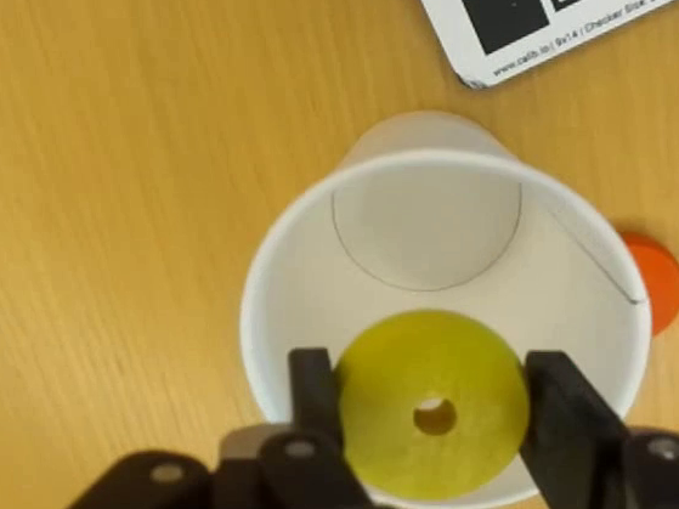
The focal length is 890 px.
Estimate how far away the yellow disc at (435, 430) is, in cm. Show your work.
Physical size ≈ 3.5 cm
Edge pixels: (427, 309), (440, 501)
Apparent size = sqrt((440 - 427)^2 + (501 - 309)^2) = 192 px
Distance from the camera = focal length * physical size / apparent size = 890 * 3.5 / 192 = 16.2 cm
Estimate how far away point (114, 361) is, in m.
0.333
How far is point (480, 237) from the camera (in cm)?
28.8
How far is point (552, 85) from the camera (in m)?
0.274
